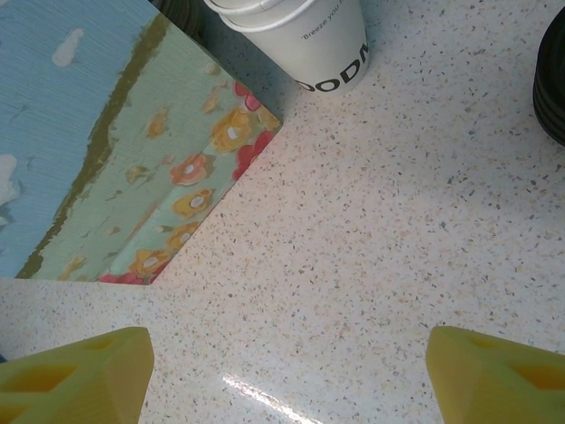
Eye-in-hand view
<question>From the jaws, how far left or right is the white cup at x=316, y=41? Roughly is fine. Don't use digits.</question>
<answer>Two centimetres to the right</answer>
<question>In the wrist camera, up or down from the end effector centerline, how far is the white cup at x=316, y=41? Roughly is fine. Don't use digits.</question>
<answer>Seven centimetres up</answer>
<question>What's the forward offset of the white cup at x=316, y=41 from the fingertips along the tool axis? Roughly is fine. Don't use digits.</question>
<answer>Eighteen centimetres</answer>
